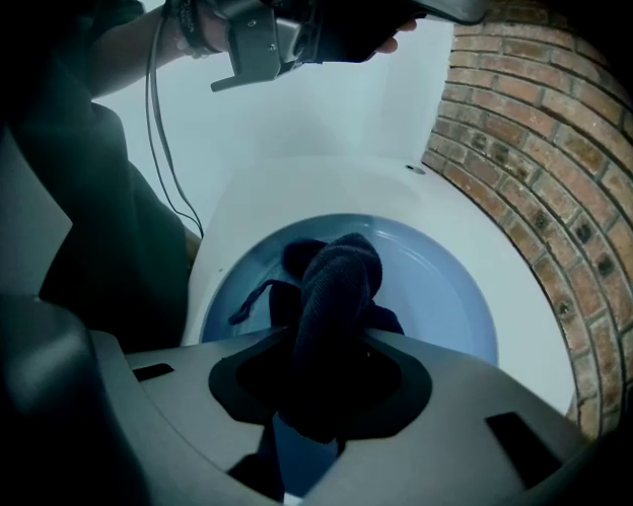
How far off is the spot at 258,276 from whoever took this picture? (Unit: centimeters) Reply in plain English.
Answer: From the viewpoint of this photo, the spot at 258,276 is 14.9 cm away.
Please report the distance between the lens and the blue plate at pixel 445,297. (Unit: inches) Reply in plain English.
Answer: The blue plate at pixel 445,297 lies at roughly 5.5 in from the camera.
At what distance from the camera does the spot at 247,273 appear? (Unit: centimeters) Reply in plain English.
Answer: The spot at 247,273 has a depth from the camera of 14.3 cm.
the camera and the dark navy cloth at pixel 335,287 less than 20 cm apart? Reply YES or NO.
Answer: YES.
